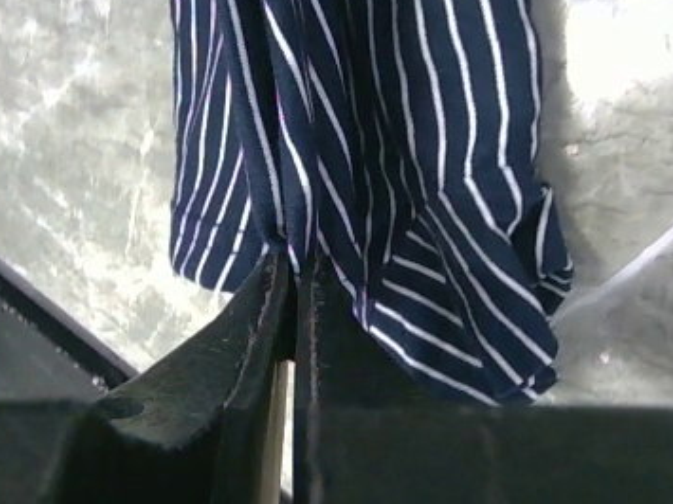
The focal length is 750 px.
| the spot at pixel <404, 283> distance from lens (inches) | 7 |
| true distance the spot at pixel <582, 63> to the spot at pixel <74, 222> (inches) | 8 |
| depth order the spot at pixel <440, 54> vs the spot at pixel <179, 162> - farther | spot at pixel <179, 162> |
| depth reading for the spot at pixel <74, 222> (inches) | 11 |
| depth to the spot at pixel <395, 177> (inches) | 6 |
